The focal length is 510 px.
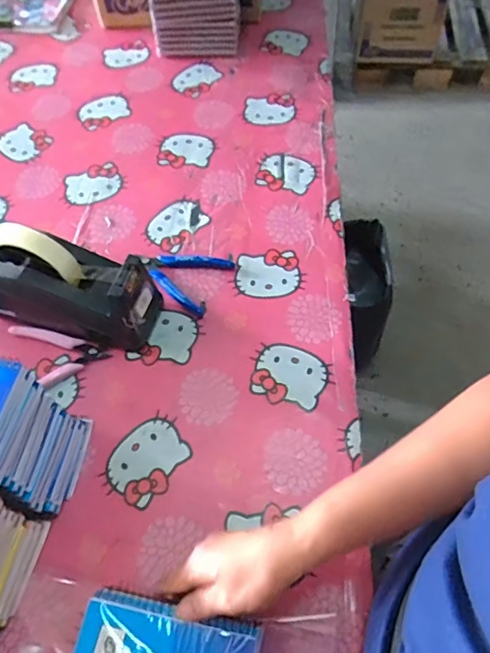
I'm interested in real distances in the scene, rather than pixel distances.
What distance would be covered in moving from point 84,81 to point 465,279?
4.193 ft

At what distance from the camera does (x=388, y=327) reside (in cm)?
151.9

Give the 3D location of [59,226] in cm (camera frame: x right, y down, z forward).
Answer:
(-24.7, -13.2, 69.8)

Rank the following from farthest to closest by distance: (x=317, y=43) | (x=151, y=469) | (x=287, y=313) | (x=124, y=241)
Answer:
(x=317, y=43) > (x=124, y=241) > (x=287, y=313) > (x=151, y=469)

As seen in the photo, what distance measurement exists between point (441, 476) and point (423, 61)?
219.4cm

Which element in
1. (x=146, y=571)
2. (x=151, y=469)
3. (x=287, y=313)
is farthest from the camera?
(x=287, y=313)

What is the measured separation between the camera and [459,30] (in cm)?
222.3

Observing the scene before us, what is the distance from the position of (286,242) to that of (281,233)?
17mm

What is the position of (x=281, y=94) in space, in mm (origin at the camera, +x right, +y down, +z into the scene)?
(57, -358, 821)

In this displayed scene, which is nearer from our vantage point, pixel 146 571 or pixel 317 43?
pixel 146 571

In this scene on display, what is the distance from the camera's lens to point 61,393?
0.55 metres

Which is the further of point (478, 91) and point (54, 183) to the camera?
point (478, 91)

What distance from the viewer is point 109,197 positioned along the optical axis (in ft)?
2.36

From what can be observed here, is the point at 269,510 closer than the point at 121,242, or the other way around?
the point at 269,510

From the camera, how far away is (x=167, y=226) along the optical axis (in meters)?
0.69

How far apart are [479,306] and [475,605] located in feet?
4.93

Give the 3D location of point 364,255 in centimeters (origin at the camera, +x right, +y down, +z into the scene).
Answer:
(31.2, -18.4, 135.4)

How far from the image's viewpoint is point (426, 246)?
1729 millimetres

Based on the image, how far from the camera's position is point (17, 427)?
423mm

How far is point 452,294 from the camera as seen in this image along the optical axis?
5.313 feet

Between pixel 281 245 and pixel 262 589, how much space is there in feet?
1.40

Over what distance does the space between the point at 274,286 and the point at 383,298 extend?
2.571 ft

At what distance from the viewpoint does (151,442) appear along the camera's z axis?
1.704 ft
